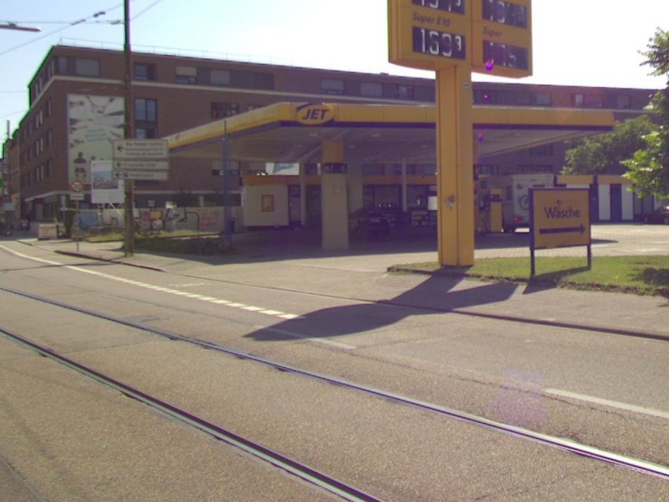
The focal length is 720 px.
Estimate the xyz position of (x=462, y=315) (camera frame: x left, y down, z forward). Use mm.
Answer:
(-1914, 949, 10703)

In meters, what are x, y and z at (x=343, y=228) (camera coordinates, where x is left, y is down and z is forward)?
(-0.49, -0.93, 31.30)

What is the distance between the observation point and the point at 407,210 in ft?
162

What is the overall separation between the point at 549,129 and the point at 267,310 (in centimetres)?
2131

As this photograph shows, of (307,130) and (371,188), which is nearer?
(307,130)

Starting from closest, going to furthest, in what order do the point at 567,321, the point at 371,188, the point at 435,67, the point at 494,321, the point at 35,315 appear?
the point at 567,321, the point at 494,321, the point at 35,315, the point at 435,67, the point at 371,188

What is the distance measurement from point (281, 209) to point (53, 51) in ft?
121

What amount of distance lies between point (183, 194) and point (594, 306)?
6830cm

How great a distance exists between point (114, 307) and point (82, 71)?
66.2 metres

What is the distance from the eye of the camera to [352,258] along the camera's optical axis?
23987 mm

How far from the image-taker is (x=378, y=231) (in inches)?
1462

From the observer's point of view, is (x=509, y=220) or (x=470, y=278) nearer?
(x=470, y=278)

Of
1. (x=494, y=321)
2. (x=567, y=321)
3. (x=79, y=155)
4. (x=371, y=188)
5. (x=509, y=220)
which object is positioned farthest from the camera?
(x=79, y=155)

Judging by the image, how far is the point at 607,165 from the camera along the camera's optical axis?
60.3 meters

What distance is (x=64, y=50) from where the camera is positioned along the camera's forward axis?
73.1 meters

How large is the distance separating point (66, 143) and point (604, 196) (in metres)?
50.3

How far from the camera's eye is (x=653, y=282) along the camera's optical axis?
11604 millimetres

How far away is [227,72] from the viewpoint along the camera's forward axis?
78.4 meters

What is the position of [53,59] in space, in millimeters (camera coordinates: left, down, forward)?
(25904, -17690, 72971)

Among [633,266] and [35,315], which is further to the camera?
[633,266]

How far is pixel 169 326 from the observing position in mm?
10803

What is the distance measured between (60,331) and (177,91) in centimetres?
6925

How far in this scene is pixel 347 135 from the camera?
3146cm
